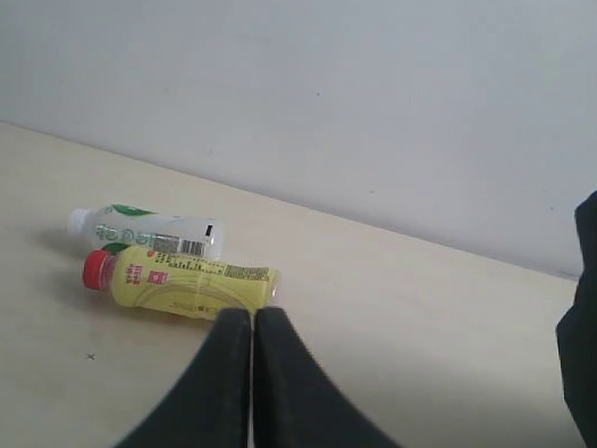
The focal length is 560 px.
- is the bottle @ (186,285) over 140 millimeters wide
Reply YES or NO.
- NO
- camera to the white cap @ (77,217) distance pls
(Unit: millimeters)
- approx. 645 millimeters
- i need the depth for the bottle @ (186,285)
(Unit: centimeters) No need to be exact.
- approx. 54 centimeters
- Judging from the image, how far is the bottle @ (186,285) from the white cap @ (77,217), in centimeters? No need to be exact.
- approx. 18 centimeters
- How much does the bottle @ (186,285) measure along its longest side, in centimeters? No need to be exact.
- approx. 19 centimeters
